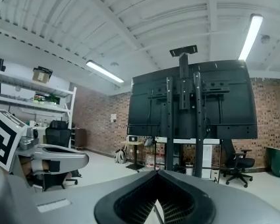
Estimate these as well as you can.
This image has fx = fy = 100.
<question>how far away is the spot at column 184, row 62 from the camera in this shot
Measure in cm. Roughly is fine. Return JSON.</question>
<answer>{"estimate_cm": 73}</answer>
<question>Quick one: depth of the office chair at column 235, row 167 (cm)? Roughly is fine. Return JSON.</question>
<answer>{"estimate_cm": 107}</answer>
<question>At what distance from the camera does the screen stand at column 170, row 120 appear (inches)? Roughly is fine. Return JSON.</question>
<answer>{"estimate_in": 26}</answer>
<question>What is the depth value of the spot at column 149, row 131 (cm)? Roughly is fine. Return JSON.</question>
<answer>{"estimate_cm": 87}</answer>
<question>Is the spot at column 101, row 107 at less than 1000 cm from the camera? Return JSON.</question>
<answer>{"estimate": true}</answer>
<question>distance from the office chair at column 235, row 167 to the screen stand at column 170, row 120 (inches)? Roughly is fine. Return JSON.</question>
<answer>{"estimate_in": 69}</answer>
